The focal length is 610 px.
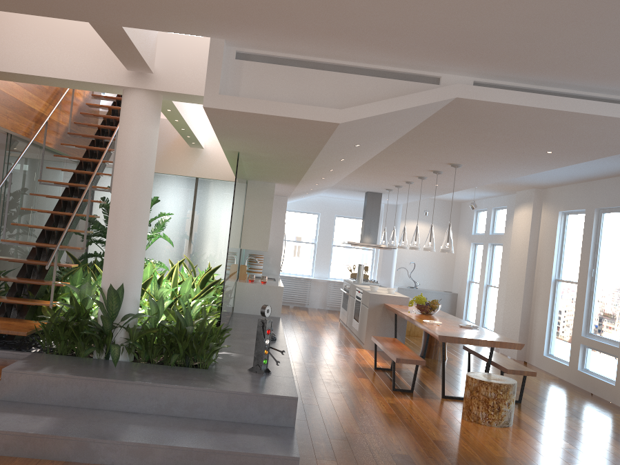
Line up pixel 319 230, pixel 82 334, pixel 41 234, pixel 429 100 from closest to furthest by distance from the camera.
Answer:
pixel 429 100, pixel 82 334, pixel 41 234, pixel 319 230

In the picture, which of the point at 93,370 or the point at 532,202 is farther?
the point at 532,202

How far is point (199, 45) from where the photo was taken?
4.96 metres

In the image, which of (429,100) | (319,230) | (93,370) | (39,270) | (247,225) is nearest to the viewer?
(429,100)

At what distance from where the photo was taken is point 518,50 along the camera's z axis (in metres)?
3.51

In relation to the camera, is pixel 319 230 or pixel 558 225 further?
pixel 319 230

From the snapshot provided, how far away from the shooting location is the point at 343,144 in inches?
201

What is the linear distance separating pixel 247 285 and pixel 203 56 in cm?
431

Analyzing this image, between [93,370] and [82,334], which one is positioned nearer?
[93,370]

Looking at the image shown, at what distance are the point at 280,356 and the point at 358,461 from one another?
5.66 feet

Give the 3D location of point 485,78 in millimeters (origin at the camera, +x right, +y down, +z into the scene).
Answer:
(1169, -1029, 4117)

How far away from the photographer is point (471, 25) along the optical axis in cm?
322

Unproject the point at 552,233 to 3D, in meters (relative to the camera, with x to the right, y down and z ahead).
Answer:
(3.61, 0.02, 9.18)

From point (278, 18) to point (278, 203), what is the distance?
7.86 m

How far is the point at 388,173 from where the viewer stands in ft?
27.3

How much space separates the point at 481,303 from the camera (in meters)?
11.7

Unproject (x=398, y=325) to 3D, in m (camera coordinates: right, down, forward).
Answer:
(1.30, 1.37, 9.07)

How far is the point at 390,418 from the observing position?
5.47 m

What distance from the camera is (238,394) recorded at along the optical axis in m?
4.36

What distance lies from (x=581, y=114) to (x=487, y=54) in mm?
913

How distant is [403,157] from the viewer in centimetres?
677

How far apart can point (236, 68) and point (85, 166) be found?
3988mm

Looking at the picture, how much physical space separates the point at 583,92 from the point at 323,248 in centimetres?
991
